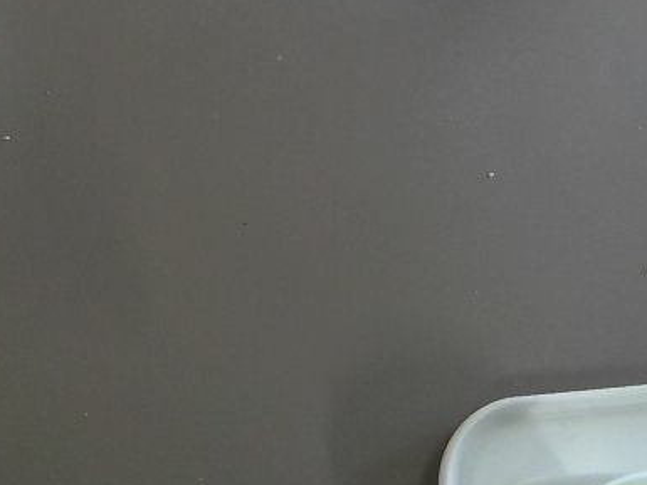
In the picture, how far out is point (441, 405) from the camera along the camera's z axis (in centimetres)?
32.2

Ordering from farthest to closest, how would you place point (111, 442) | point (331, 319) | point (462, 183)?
point (462, 183) → point (331, 319) → point (111, 442)

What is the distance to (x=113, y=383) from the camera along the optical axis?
0.993 feet

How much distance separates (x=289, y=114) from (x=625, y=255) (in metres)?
0.162

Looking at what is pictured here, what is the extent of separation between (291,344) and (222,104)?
0.105 m

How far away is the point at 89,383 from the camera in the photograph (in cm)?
30.1

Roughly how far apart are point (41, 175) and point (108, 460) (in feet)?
0.375

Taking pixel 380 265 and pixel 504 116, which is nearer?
pixel 380 265

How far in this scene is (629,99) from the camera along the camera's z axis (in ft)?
1.194

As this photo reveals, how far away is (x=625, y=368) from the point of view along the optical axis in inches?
13.32

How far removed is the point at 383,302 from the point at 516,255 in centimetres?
6.3

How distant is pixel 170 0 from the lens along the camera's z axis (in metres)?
0.335

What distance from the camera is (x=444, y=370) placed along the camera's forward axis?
32.5 centimetres

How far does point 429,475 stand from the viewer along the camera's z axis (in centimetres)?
31.6

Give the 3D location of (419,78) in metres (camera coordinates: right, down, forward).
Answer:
(0.043, -0.074, 0.348)

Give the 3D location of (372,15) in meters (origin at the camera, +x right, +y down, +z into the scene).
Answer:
(0.022, -0.103, 0.350)

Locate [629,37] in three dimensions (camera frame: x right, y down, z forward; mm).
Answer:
(147, -99, 370)

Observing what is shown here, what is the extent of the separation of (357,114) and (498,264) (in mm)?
89

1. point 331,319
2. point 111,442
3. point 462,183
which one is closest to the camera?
point 111,442

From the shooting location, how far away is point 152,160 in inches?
12.64

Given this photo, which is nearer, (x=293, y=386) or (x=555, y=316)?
(x=293, y=386)

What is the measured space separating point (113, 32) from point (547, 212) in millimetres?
204
